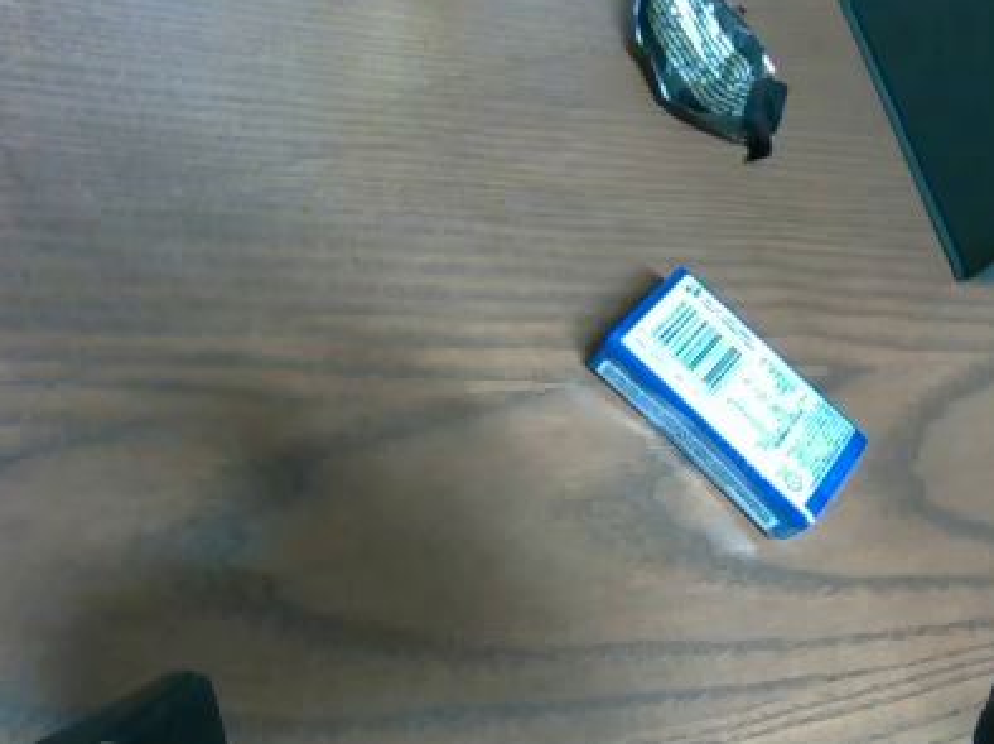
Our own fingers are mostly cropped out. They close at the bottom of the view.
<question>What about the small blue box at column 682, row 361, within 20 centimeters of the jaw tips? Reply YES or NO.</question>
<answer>YES</answer>
